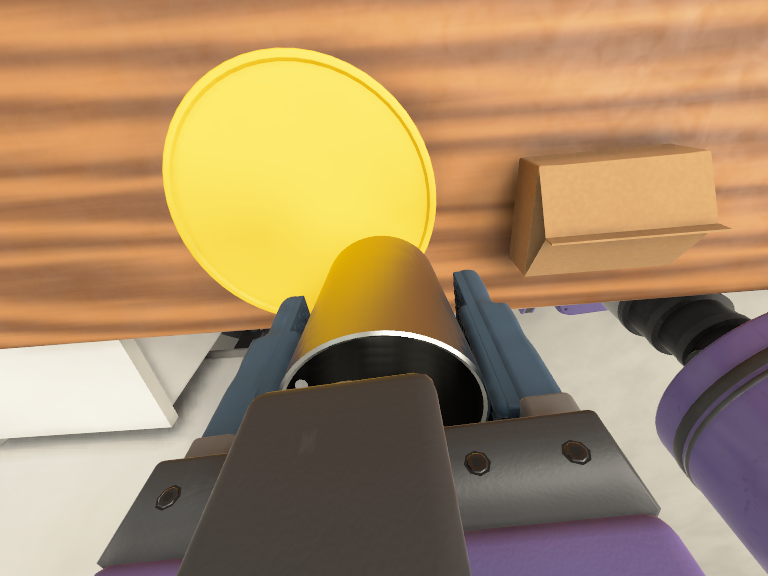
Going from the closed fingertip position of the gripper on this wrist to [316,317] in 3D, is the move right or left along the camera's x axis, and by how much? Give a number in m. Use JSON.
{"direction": "left", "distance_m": 0.022}

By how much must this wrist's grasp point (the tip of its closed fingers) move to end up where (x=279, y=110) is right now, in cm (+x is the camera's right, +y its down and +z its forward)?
(-6.9, -12.8, 6.7)

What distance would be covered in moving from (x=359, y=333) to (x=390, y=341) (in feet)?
0.300

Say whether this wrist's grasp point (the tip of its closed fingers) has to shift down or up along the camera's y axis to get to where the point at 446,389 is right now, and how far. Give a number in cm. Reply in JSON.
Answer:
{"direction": "down", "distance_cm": 3.1}

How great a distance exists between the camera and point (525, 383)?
0.288 feet

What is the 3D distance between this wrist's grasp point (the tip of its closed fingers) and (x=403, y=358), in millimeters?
28

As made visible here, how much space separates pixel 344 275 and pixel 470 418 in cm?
6.8

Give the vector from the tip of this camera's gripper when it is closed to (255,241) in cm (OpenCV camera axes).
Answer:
(-10.3, -4.7, 11.3)

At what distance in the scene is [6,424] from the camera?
0.634m

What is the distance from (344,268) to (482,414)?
0.074 meters

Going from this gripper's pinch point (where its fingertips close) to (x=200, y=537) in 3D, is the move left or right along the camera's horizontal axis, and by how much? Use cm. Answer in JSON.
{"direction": "left", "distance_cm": 2.0}

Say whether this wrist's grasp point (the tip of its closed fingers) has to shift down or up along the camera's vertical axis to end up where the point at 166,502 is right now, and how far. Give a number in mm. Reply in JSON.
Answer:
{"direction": "down", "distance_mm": 32}

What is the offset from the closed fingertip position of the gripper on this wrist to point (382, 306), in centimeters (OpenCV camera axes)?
(0.0, -0.4, -5.8)

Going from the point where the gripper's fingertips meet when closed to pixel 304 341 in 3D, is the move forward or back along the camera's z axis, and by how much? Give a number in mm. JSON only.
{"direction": "back", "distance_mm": 56}

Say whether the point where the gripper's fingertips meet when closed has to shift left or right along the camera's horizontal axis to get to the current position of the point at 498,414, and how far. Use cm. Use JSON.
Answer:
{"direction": "right", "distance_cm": 3.0}

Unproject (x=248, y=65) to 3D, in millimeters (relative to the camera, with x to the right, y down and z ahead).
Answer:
(-85, -140, 212)

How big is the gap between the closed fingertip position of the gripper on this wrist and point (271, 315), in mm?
341

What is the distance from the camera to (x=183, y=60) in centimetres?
31.7

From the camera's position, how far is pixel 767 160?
1.201 ft

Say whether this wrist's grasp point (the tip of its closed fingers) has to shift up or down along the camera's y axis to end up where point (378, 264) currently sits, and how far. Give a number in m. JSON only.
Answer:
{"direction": "up", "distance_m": 0.019}
